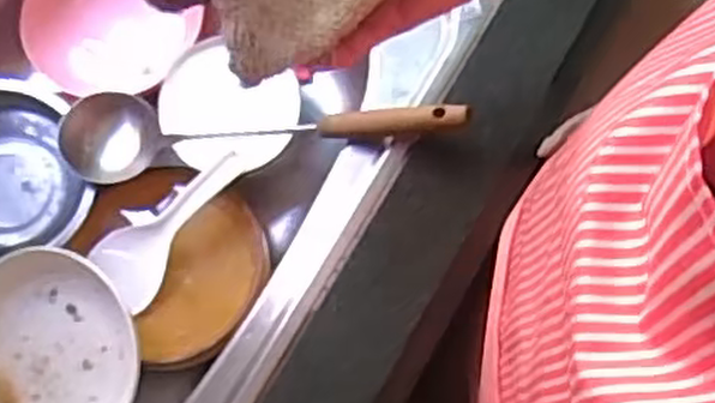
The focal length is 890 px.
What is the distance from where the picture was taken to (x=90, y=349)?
2.105 ft

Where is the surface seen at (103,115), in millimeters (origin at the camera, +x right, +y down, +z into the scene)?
(-190, -64, 682)

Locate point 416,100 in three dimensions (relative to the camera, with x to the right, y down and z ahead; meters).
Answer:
(0.041, -0.069, 0.605)

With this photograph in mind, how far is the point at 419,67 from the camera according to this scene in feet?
2.001

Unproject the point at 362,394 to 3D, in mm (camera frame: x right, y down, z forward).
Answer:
(3, 118, 539)

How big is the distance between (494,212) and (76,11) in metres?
0.388

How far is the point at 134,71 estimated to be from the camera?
2.387 feet

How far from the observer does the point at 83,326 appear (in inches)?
25.40

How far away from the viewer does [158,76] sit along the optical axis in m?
0.723

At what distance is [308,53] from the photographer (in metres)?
0.409

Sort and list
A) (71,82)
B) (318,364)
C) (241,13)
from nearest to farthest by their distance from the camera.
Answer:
(241,13)
(318,364)
(71,82)

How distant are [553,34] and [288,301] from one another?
25.3 cm

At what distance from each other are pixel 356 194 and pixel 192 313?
0.567ft

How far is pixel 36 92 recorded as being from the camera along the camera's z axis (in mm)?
711

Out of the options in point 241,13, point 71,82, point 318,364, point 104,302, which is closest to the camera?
point 241,13

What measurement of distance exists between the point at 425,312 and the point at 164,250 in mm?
225

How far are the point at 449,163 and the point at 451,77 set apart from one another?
0.062 metres

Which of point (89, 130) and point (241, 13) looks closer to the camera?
point (241, 13)

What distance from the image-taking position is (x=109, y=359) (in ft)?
2.090

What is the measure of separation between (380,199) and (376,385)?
0.120 m

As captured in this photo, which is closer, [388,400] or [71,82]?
[388,400]

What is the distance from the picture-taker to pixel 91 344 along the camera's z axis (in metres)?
0.642
